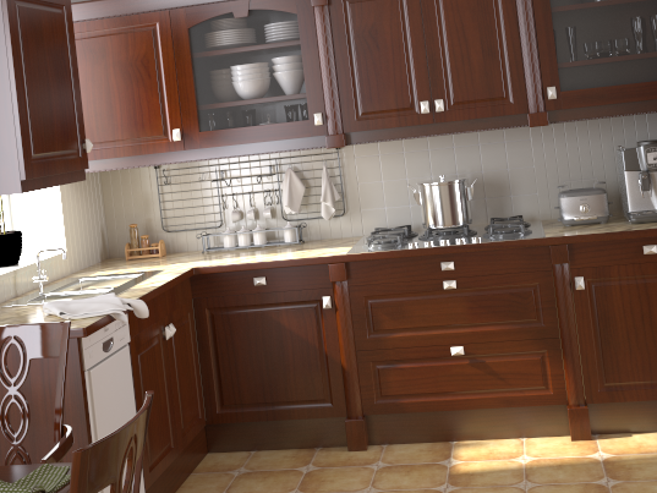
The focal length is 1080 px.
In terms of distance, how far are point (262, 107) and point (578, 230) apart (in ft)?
4.66

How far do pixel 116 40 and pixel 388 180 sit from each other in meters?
1.41

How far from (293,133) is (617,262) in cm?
143

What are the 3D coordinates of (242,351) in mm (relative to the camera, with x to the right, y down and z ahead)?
(-368, 444, 4711)

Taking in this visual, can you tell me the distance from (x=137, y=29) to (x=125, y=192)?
0.92 meters

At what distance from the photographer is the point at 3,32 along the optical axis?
341 cm

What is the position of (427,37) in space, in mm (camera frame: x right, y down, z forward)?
(420, -879, 4517)

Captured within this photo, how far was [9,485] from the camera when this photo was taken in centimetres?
201

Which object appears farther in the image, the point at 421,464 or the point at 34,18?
the point at 421,464

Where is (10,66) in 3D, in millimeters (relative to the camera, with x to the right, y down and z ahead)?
(-1031, -577, 3419)

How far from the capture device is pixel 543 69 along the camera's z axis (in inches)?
176

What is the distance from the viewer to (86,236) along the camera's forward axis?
5.09 metres

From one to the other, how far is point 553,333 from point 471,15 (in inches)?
52.7

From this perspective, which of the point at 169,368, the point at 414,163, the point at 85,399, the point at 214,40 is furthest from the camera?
the point at 414,163

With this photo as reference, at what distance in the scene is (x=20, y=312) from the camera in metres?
3.92

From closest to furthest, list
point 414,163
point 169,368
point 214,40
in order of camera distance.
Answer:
point 169,368, point 214,40, point 414,163

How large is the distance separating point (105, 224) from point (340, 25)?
5.33 feet

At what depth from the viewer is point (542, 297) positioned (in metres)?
4.48

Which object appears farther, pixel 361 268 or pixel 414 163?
pixel 414 163

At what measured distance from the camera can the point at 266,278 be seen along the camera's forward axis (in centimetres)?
465

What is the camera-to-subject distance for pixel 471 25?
4.48 metres

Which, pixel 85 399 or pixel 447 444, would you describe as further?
pixel 447 444

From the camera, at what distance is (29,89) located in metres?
3.53
